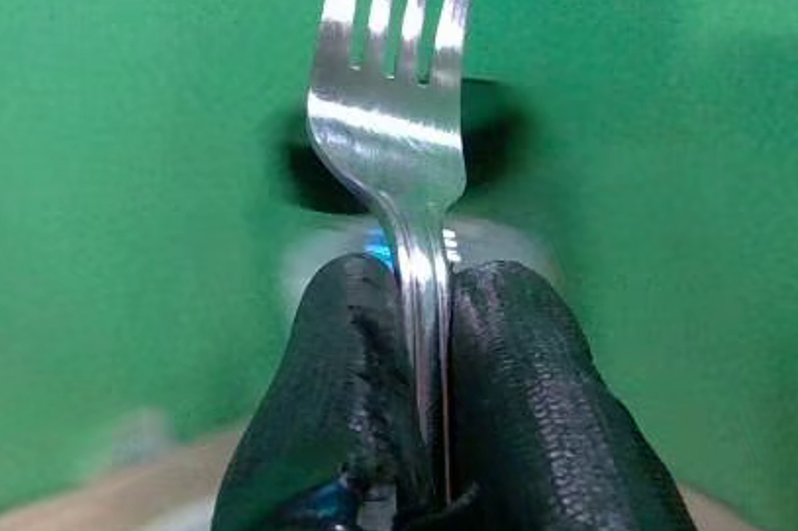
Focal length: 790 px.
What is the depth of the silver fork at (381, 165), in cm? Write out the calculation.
Physical size ≈ 2.0 cm
Opposite edges: (326, 163), (463, 170)
Size in the image = √((463 − 326)² + (170 − 163)²) = 137 px
Depth = focal length × physical size / size in the image = 790 × 2.0 / 137 = 11.5 cm
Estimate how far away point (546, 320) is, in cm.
7.8
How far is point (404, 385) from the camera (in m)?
0.070
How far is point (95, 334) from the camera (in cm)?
34.0
